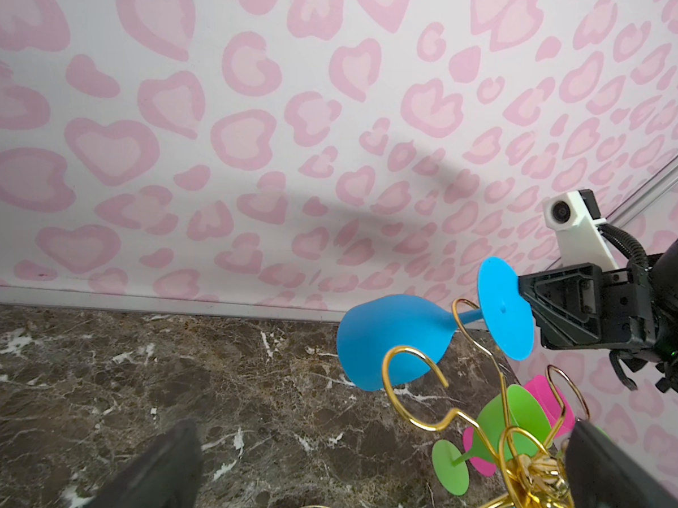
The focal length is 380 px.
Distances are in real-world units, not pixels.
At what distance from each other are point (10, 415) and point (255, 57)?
1.230ft

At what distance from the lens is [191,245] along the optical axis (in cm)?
50.2

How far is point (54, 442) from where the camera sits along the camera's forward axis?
387 millimetres

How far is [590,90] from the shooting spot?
20.25 inches

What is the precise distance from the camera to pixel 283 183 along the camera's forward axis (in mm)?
476

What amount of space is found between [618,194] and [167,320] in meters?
0.86

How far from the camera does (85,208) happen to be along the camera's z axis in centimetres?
42.3

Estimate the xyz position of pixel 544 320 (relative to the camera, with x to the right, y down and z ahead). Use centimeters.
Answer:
(17.9, 5.4, 31.6)

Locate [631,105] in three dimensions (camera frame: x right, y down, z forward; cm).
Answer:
(48.4, -23.0, 56.3)

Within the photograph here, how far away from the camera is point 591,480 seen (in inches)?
3.18

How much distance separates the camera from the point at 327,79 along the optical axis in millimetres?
394

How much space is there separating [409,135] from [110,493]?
46.0 cm

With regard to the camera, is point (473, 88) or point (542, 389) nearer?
point (473, 88)

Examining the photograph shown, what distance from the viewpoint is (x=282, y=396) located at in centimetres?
53.5

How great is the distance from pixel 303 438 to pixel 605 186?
27.73 inches

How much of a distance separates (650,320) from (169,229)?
0.50 m

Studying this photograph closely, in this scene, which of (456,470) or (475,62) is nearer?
(475,62)

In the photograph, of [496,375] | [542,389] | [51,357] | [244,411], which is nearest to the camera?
[51,357]

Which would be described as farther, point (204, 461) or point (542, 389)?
point (542, 389)

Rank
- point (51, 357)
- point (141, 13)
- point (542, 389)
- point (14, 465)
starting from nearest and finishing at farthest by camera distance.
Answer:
point (141, 13) < point (14, 465) < point (51, 357) < point (542, 389)

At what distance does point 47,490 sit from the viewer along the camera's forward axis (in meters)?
0.37

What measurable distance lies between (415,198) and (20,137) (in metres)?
0.45

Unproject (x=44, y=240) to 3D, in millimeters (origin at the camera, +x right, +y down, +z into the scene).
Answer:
(-307, -16, 438)
